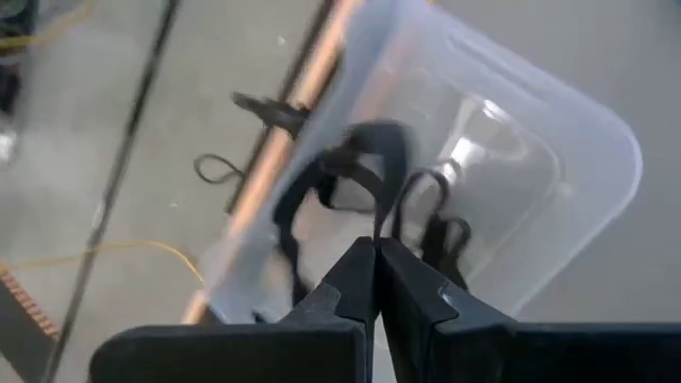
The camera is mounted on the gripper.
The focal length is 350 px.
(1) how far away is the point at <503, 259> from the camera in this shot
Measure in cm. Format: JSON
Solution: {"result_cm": 21.3}
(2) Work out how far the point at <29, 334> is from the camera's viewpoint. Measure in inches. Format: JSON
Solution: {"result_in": 84.2}
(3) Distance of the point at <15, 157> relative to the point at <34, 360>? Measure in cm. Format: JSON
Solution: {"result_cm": 125.5}
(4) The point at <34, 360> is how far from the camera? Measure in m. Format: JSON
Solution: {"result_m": 2.125}
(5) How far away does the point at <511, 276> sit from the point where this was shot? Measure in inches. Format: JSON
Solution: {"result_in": 8.3}
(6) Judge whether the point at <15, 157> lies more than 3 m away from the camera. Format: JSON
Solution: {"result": false}
